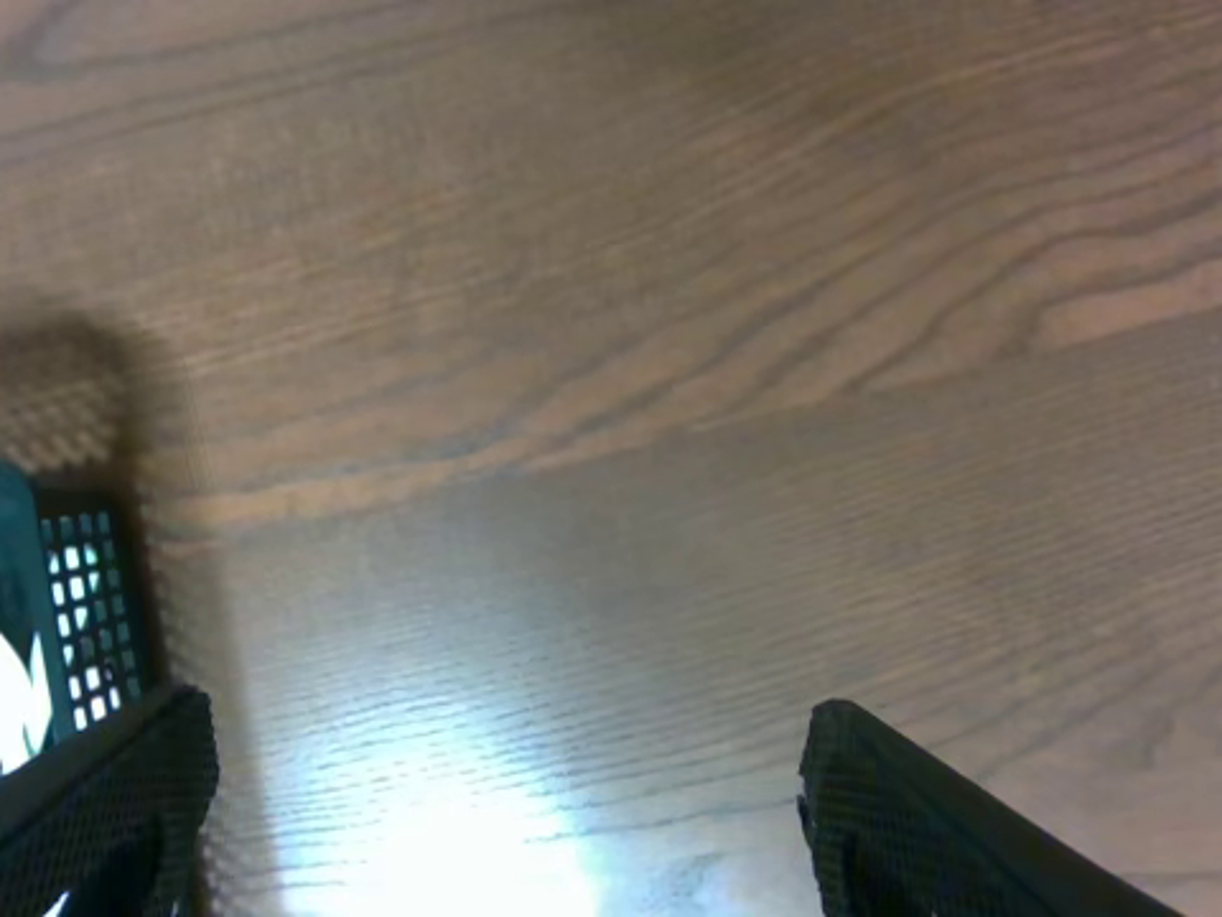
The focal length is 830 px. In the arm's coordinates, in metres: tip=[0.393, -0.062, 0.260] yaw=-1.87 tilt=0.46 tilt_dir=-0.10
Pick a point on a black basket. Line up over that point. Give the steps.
Black basket: at (54, 561)
Where the gripper would land: (564, 549)
Gap right in the image ≈ -0.193 m
Gap up in the image ≈ -0.002 m
Image right, in the arm's axes = (cos(yaw), sin(yaw)) = (cos(-1.87), sin(-1.87)) = (-0.295, -0.956)
Image up, in the arm's axes = (-sin(yaw), cos(yaw)) = (0.956, -0.295)
Move = gap right · image right + gap up · image up = -0.193 · (-0.295, -0.956) + (-0.002) · (0.956, -0.295) = (0.055, 0.185) m
Goal = tip + move = (0.393, -0.062) + (0.055, 0.185) = (0.448, 0.123) m
Length of the move = √(0.055² + 0.185²) = 0.193 m
Already lined up (within 0.02 m)? 0.193 ≥ 0.02, so no
